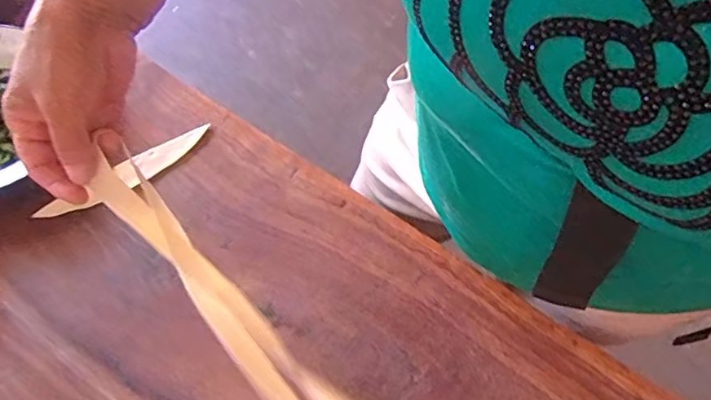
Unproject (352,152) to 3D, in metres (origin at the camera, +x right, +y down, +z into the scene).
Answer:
(-0.006, -0.110, 1.302)

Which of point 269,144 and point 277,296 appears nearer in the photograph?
point 277,296

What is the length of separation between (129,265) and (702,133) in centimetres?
46.6

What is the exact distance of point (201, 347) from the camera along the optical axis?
0.472m

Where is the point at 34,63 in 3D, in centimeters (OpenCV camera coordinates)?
(-19.4, -8.3, 34.4)

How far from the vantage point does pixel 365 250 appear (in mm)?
518

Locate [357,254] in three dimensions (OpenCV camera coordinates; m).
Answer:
(0.002, 0.050, 0.517)

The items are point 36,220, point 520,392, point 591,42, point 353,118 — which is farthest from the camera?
point 353,118

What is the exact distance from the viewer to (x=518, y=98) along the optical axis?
0.658 feet

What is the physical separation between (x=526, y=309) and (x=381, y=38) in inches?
41.30

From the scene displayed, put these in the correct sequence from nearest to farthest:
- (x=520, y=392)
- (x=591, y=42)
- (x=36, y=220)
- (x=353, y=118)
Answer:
(x=591, y=42) → (x=520, y=392) → (x=36, y=220) → (x=353, y=118)

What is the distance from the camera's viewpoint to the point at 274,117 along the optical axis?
1.352m

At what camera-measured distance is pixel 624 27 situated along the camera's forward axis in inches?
6.37

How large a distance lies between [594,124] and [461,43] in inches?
2.15

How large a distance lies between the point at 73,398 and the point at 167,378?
0.235ft

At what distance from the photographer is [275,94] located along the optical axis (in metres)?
1.369

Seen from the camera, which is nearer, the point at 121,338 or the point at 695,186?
the point at 695,186

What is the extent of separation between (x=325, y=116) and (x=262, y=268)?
80.8 centimetres

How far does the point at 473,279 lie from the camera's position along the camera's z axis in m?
0.516

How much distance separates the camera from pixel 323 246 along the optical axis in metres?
0.521

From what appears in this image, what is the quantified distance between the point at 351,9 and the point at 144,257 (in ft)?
3.447

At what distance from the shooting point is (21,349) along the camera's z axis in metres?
0.464

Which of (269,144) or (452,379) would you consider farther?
(269,144)
